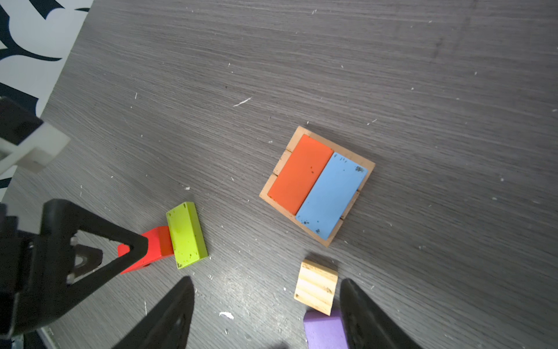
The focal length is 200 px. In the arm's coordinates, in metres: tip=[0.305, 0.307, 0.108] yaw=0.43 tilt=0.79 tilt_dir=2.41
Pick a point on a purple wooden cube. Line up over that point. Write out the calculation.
Purple wooden cube: at (323, 332)
Spot straight below the gripper: (302, 259)
Gap right in the picture ≈ 0.015 m
Gap up in the picture ≈ -0.049 m
Picture right, in the arm's axes = (cos(yaw), sin(yaw)) = (cos(0.43), sin(0.43)) = (0.909, 0.417)
Picture up, in the arm's axes = (-sin(yaw), cos(yaw)) = (-0.417, 0.909)
Move = gap right × picture right + gap up × picture up = 0.015 × (0.909, 0.417) + (-0.049) × (-0.417, 0.909) = (0.034, -0.038) m
New position = tip + move = (0.305, 0.307) + (0.034, -0.038) = (0.339, 0.269) m
Distance to move = √(0.034² + (-0.038)²) = 0.051 m
Lined up before moving (within 0.02 m)? 0.051 ≥ 0.02, so no
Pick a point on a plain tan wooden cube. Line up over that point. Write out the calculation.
Plain tan wooden cube: at (317, 287)
Spot straight below the gripper: (302, 259)
Gap right in the picture ≈ 0.012 m
Gap up in the picture ≈ -0.019 m
Picture right, in the arm's axes = (cos(yaw), sin(yaw)) = (cos(0.43), sin(0.43)) = (0.909, 0.417)
Picture up, in the arm's axes = (-sin(yaw), cos(yaw)) = (-0.417, 0.909)
Move = gap right × picture right + gap up × picture up = 0.012 × (0.909, 0.417) + (-0.019) × (-0.417, 0.909) = (0.019, -0.012) m
New position = tip + move = (0.305, 0.307) + (0.019, -0.012) = (0.324, 0.295) m
Distance to move = √(0.019² + (-0.012)²) = 0.022 m
Lined up before moving (within 0.02 m)? 0.022 ≥ 0.02, so no
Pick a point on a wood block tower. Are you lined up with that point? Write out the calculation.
Wood block tower: at (282, 163)
Spot straight below the gripper: (302, 259)
Gap right in the picture ≈ -0.013 m
Gap up in the picture ≈ 0.081 m
Picture right, in the arm's axes = (cos(yaw), sin(yaw)) = (cos(0.43), sin(0.43)) = (0.909, 0.417)
Picture up, in the arm's axes = (-sin(yaw), cos(yaw)) = (-0.417, 0.909)
Move = gap right × picture right + gap up × picture up = -0.013 × (0.909, 0.417) + 0.081 × (-0.417, 0.909) = (-0.046, 0.068) m
New position = tip + move = (0.305, 0.307) + (-0.046, 0.068) = (0.259, 0.375) m
Distance to move = √((-0.046)² + 0.068²) = 0.082 m
Lined up (within 0.02 m)? 0.082 ≥ 0.02, so no
